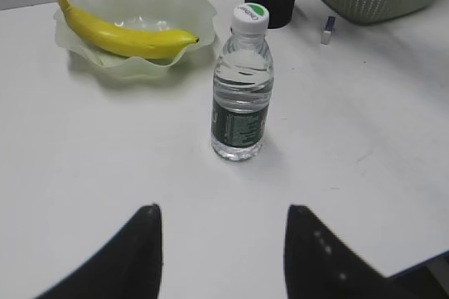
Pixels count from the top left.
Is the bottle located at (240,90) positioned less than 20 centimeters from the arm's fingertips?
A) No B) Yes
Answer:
A
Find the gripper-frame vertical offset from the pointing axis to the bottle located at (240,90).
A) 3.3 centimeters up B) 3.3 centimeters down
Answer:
B
